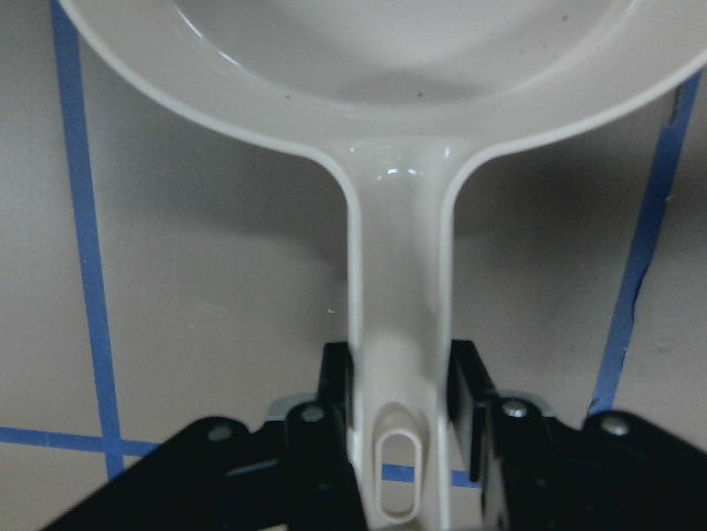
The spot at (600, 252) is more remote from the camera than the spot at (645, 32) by 4.9 cm.
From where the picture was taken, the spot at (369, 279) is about 16.4 cm away.
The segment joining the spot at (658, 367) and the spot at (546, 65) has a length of 14.3 cm.
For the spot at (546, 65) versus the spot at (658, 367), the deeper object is the spot at (658, 367).
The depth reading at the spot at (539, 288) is 22.2 cm.
